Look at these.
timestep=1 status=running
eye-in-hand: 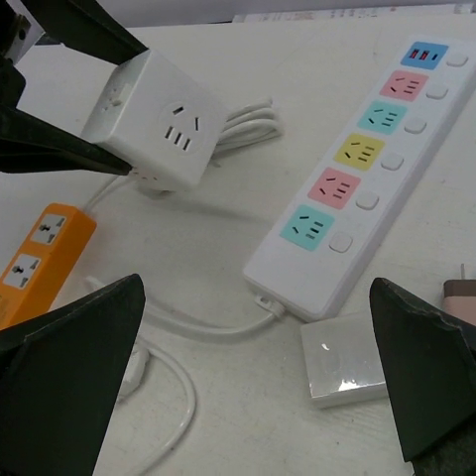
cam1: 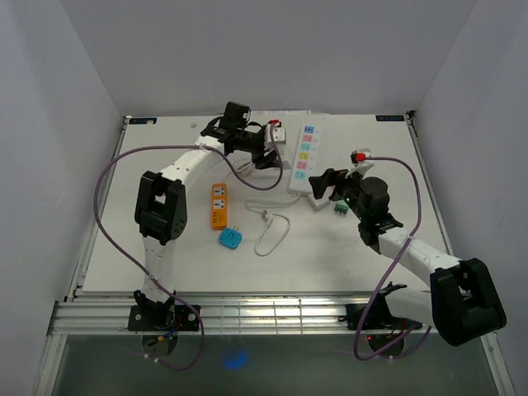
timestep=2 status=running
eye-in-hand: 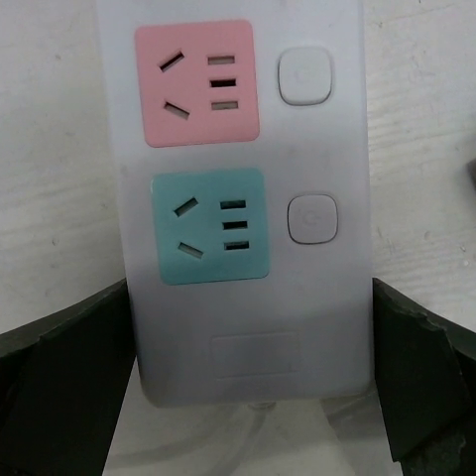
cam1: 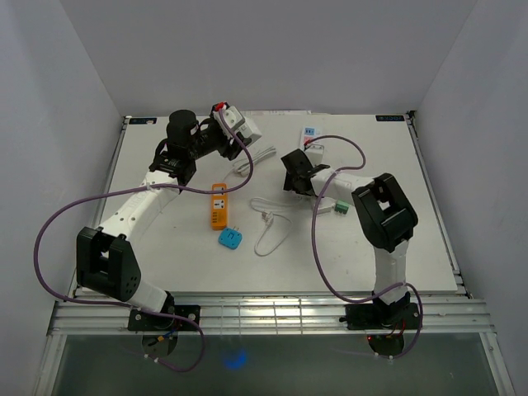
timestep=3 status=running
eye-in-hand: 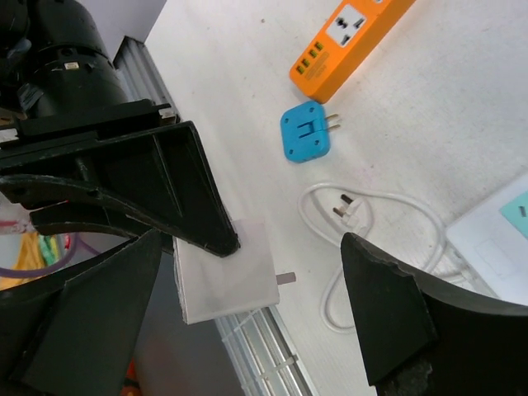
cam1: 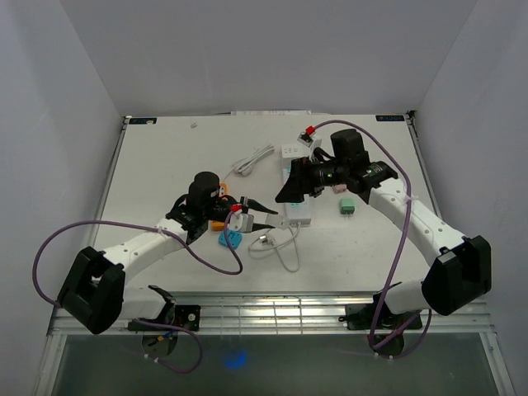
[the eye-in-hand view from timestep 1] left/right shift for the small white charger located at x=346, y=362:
Right by 5.5 cm.
